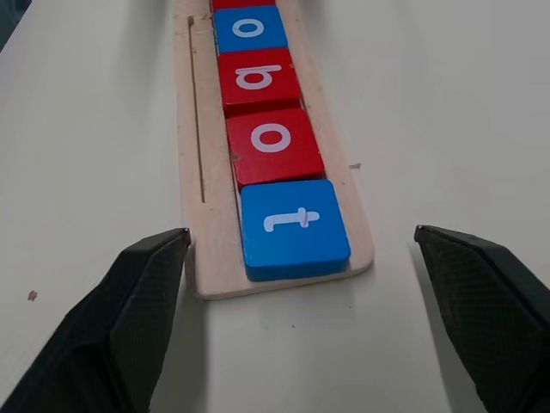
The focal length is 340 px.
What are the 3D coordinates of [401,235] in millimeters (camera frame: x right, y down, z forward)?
(43, 10, 111)

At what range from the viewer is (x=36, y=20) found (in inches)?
7.31

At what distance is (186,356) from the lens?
0.10 metres

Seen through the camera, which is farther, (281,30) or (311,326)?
(281,30)

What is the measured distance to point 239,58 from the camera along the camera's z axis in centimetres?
14.0

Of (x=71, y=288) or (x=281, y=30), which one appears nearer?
(x=71, y=288)

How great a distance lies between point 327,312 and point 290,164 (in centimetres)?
4.8

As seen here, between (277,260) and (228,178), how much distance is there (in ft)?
0.13

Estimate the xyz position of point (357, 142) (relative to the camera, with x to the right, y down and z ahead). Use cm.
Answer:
(3.4, -2.5, 13.2)

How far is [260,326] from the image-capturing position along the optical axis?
98mm

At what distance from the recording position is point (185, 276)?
0.11 meters

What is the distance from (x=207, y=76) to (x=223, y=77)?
0.047 ft

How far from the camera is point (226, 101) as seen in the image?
12.8cm

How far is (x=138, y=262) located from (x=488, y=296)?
0.241 feet

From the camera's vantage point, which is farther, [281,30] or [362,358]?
[281,30]

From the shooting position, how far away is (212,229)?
10.9cm

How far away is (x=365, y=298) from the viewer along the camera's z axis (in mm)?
102

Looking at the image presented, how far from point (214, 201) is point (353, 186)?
0.159 feet

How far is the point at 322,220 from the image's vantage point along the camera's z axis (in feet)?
0.33

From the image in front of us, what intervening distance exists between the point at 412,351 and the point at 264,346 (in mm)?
42

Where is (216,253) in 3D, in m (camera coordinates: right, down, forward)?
(-0.017, 0.015, 0.105)
